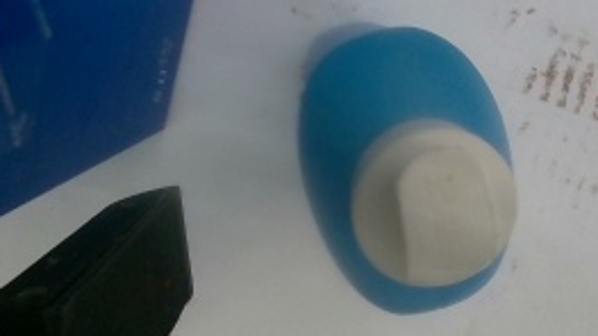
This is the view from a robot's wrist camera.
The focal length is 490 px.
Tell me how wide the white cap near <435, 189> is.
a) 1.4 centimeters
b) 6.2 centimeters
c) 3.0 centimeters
c
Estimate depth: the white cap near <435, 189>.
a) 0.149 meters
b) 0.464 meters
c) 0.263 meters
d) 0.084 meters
d
